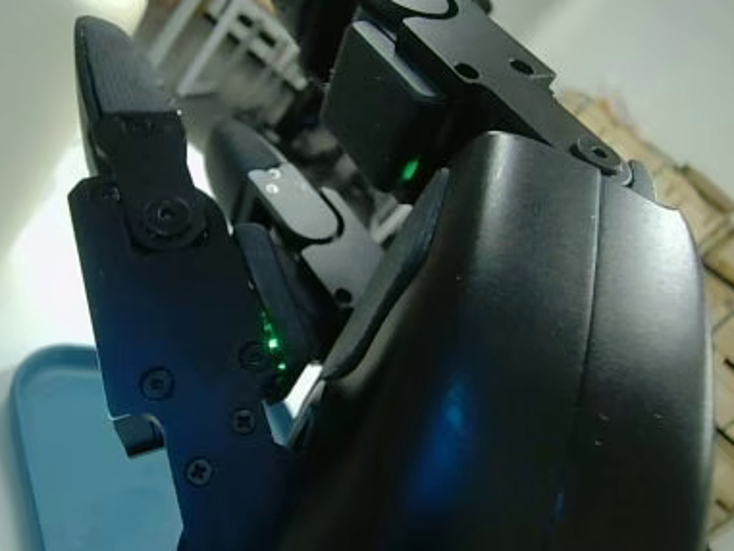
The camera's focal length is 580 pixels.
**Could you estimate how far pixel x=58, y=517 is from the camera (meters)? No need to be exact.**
Depth: 0.21 meters.

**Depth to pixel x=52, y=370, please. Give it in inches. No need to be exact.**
That's 10 inches.

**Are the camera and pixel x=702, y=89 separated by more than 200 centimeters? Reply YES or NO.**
YES

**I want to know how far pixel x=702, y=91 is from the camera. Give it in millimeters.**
Close to 3700 millimeters.

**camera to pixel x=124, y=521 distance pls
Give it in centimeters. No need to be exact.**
It's 23 centimeters away.

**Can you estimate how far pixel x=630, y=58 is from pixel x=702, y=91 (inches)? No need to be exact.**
Around 18 inches.

